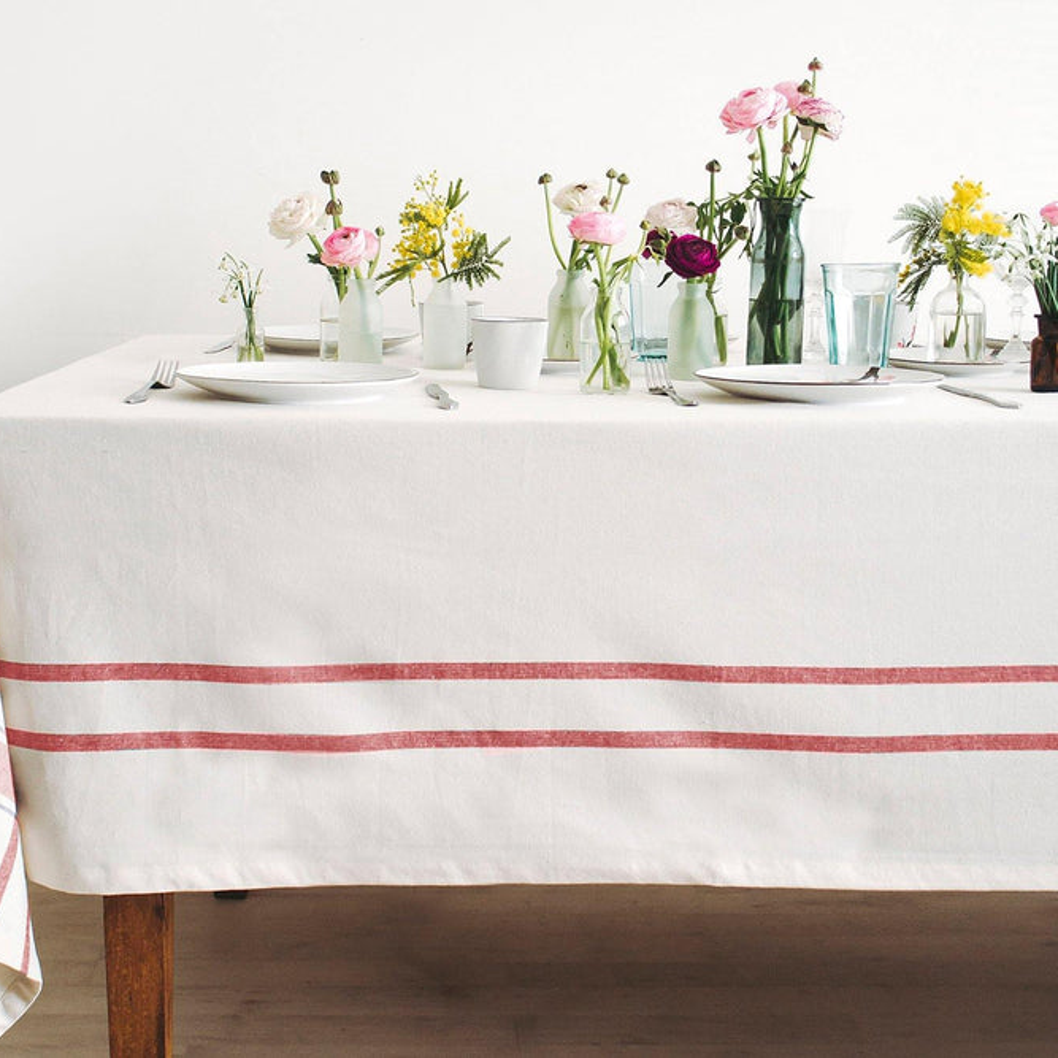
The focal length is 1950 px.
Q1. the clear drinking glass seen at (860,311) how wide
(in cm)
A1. approximately 7.5 centimetres

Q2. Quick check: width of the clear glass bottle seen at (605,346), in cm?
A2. approximately 5.5 centimetres

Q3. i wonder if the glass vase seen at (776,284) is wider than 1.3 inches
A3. yes

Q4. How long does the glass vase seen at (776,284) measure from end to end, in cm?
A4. approximately 19.0 centimetres

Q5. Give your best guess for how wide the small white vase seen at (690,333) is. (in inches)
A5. approximately 2.2 inches

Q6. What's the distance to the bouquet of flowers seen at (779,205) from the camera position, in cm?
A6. approximately 223.4 centimetres

